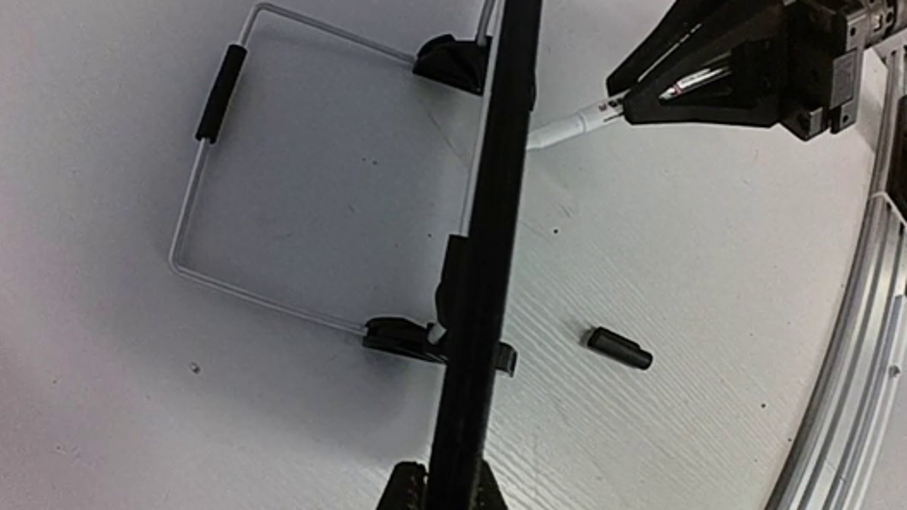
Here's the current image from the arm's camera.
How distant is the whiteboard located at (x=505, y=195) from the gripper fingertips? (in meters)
~0.054 meters
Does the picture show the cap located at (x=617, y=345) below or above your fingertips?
above
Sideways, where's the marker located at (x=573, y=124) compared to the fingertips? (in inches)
right: 2.1 inches
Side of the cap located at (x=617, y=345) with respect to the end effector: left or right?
right
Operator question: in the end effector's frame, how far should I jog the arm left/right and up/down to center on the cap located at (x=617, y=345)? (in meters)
right: 0.095 meters, down: 0.130 meters
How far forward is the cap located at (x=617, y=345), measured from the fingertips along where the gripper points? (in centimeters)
~18.1 centimeters
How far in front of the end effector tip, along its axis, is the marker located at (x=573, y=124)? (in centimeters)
~17.3 centimeters
